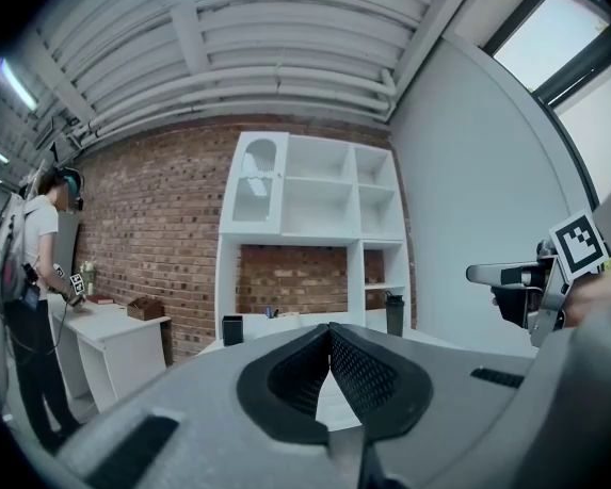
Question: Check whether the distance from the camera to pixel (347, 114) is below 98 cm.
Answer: No

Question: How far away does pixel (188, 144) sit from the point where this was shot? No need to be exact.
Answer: Close to 116 cm.

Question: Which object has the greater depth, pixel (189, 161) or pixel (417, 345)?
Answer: Pixel (189, 161) is the farther one.

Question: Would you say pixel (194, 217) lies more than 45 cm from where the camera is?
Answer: Yes

